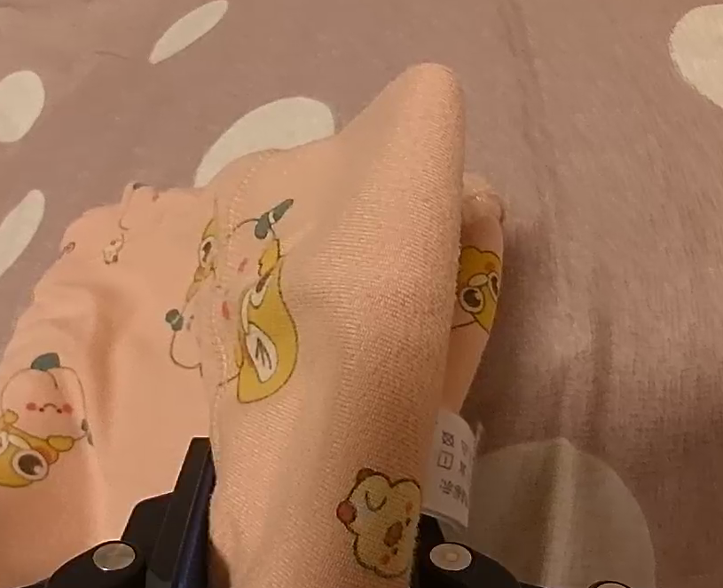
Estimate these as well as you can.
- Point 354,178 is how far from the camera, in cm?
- Roughly 10.0 cm from the viewpoint.
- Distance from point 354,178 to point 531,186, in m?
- I get 0.078 m.
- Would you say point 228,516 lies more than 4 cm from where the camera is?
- yes
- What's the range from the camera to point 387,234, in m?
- 0.087 m.
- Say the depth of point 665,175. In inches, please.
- It's about 5.5 in away.
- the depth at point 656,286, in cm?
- About 12.5 cm from the camera.
